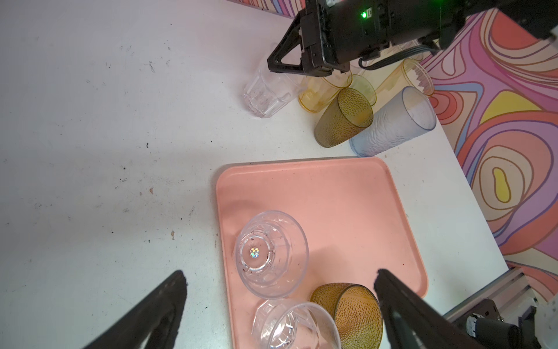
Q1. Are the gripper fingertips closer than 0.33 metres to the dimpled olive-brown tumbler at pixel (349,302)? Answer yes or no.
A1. yes

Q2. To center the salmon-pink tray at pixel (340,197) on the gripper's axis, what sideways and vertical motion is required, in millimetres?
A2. right 117, down 124

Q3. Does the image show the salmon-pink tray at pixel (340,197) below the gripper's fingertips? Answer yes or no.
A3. no

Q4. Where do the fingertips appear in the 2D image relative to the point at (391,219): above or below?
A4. below

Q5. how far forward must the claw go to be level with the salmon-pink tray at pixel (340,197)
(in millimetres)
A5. 255

